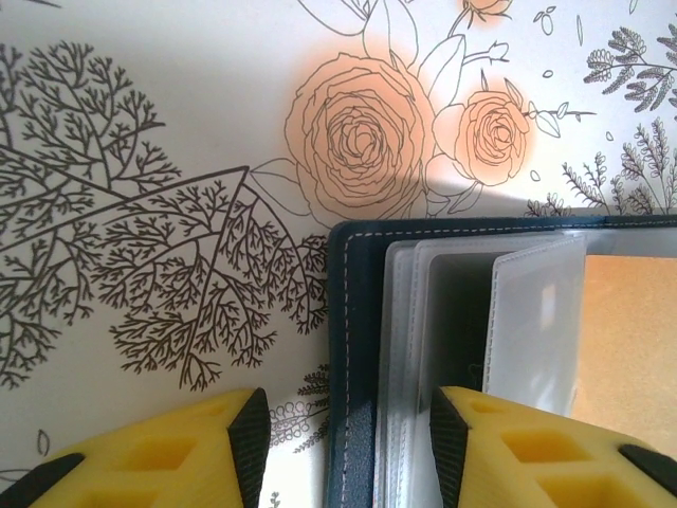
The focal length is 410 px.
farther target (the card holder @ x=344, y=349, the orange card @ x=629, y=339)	The orange card
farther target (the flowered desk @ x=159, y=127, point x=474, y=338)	Point x=474, y=338
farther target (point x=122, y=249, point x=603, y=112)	Point x=603, y=112
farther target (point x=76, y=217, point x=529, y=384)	Point x=529, y=384
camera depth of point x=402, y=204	105 mm
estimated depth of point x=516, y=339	106 mm
